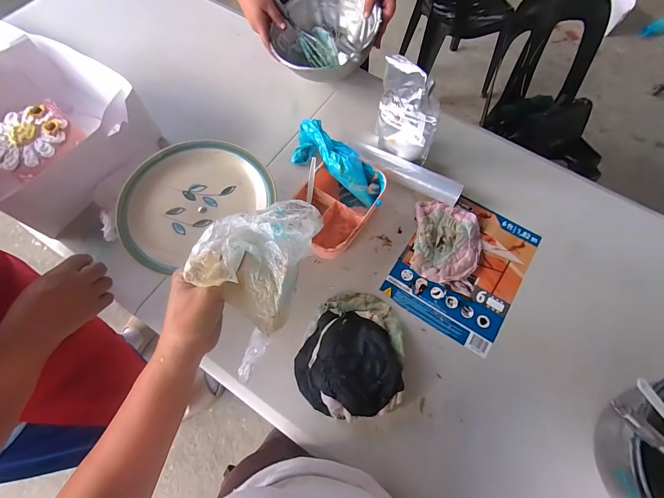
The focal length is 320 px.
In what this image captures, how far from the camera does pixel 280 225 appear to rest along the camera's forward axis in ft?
1.11

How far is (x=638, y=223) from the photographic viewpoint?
0.61 meters

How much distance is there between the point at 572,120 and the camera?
44.72 inches

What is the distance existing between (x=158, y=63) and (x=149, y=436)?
1.26 m

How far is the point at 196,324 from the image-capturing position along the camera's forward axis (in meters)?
0.30

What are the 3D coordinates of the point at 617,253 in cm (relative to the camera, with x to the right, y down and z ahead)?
(54.9, 0.8, 62.4)

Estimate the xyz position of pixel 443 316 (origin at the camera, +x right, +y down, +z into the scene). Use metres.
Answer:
(0.206, 0.125, 0.600)

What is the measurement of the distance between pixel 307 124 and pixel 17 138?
571 mm

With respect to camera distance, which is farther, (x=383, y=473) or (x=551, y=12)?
(x=551, y=12)

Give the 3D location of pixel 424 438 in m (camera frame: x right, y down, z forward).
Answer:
(0.151, 0.307, 0.527)

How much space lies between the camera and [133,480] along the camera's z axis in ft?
0.94

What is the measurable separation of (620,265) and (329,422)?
61.9 cm

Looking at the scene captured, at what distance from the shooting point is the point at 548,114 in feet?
3.59

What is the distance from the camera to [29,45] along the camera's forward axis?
2.404 feet

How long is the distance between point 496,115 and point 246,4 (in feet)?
3.22

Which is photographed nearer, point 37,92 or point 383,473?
point 383,473

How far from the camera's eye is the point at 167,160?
0.60m

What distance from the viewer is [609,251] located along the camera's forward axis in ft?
2.06

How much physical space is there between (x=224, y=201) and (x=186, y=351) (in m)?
0.34

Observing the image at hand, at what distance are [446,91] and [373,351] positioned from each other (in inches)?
82.18

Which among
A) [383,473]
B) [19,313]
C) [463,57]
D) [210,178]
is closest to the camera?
[19,313]

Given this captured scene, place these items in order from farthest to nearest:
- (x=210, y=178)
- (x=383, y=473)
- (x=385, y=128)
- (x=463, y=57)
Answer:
(x=463, y=57) > (x=385, y=128) > (x=210, y=178) > (x=383, y=473)

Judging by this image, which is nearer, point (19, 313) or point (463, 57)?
point (19, 313)
